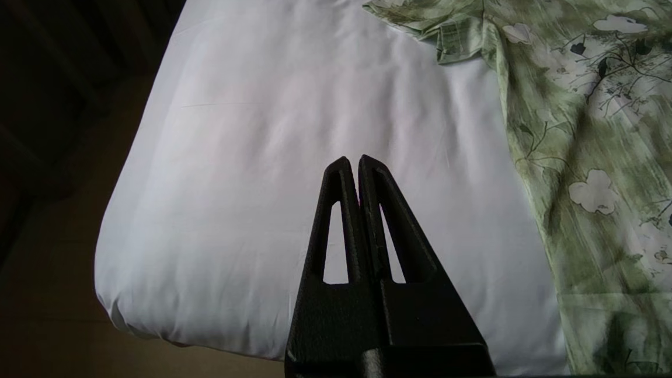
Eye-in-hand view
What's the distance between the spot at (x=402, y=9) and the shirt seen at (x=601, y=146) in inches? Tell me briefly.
Somewhere around 11.6 in.

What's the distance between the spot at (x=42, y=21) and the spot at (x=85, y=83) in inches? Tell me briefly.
Somewhere around 7.6 in.

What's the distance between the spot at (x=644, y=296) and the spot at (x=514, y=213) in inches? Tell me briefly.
Somewhere around 4.5 in.

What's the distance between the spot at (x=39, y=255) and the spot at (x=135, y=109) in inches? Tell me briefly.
Somewhere around 22.5 in.

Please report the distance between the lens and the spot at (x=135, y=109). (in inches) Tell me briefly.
Estimated at 51.9 in.

